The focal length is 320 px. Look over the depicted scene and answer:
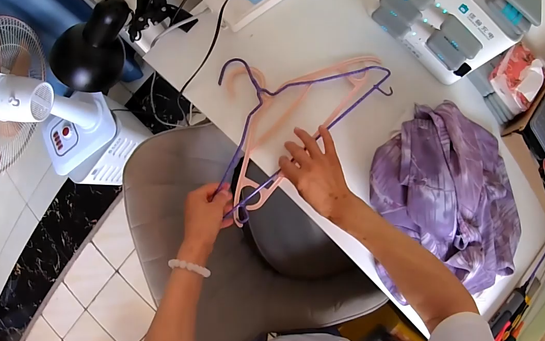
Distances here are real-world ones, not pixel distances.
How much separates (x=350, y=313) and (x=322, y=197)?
0.378 metres

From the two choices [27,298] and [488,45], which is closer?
[488,45]

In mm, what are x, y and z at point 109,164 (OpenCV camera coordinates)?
(-567, -33, 1000)

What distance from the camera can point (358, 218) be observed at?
16.73 inches

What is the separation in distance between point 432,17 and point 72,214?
1.533 meters

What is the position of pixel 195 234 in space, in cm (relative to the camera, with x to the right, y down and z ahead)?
(-10.5, 8.7, 41.9)

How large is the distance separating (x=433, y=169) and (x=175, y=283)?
1.335ft

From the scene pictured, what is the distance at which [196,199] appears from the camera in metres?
0.454

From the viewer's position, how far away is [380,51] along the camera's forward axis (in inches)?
21.37

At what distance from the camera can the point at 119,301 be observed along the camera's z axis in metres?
1.244

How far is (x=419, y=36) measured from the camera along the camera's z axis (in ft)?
1.592

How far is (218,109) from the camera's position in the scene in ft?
1.761

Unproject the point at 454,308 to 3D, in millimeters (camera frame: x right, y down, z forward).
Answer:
(221, 156, 306)

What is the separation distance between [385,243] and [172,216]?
0.335m

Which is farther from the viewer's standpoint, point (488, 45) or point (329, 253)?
point (329, 253)

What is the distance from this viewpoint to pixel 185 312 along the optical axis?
1.156 feet

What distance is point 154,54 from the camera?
56.7 cm

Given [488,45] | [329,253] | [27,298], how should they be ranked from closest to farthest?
[488,45]
[329,253]
[27,298]

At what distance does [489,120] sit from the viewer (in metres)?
0.537

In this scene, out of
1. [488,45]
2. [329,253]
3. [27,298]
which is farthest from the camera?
[27,298]

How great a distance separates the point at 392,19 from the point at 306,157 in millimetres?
280

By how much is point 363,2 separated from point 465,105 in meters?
0.285
